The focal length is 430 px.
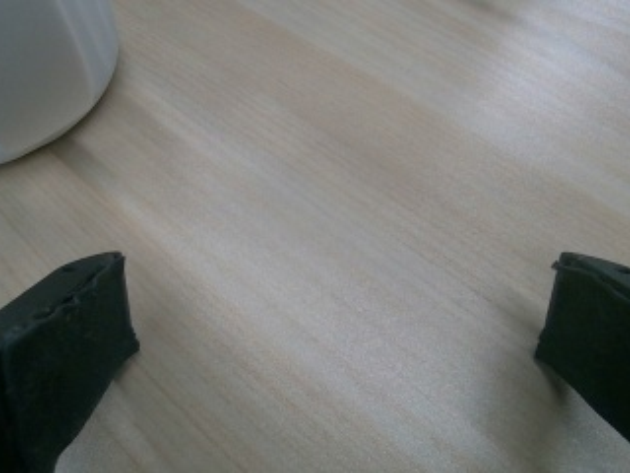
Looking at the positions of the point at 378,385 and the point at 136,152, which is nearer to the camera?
the point at 378,385

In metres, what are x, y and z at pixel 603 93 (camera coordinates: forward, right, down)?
(0.136, 0.089, -0.044)

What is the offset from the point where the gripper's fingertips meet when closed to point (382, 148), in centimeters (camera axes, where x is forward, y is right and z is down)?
(1.0, 1.6, -3.1)

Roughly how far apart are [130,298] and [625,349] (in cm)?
9.6

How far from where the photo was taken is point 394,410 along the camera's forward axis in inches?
3.56

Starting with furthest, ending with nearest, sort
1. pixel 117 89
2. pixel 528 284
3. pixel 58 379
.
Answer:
pixel 117 89 > pixel 528 284 > pixel 58 379

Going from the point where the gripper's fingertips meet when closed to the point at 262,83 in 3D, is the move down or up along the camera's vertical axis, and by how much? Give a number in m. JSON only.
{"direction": "up", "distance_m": 0.054}

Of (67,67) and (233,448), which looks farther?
(67,67)

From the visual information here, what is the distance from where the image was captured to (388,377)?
94mm

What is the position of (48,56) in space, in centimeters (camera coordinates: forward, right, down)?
(10.6, -6.8, -4.6)

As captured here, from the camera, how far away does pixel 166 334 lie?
0.10 meters

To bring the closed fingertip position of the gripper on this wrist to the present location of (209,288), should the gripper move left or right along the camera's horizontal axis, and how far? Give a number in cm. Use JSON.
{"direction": "left", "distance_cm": 2.9}

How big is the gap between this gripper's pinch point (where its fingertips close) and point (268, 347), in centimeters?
2.9

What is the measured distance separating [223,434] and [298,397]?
0.056 feet

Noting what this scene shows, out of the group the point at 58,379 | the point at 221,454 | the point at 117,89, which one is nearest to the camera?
the point at 58,379

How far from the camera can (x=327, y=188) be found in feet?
0.38

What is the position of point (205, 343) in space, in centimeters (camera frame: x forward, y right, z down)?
(9.5, -2.5, 2.4)

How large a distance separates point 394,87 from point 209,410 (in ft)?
0.35

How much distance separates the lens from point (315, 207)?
0.370 ft

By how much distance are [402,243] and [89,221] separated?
81mm

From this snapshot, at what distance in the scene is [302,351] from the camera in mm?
95

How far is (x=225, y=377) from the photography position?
92mm

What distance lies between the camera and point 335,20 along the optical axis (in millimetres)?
148

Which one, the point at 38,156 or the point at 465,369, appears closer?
the point at 465,369

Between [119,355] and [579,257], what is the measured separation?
8.6cm

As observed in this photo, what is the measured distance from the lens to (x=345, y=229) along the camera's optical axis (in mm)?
110

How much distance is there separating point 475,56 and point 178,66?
0.10 metres
